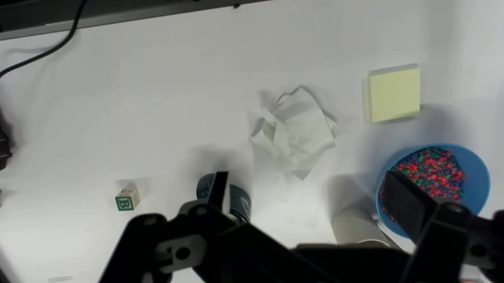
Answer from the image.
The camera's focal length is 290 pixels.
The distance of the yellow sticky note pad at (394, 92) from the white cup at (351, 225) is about 23.7 centimeters.
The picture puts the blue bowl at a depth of 48.7 centimeters.
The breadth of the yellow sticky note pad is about 8.3 centimeters.
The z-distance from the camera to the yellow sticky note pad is 48.0 centimeters.
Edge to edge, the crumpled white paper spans 12.2 centimeters.
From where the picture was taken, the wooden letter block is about 54.0 centimeters away.
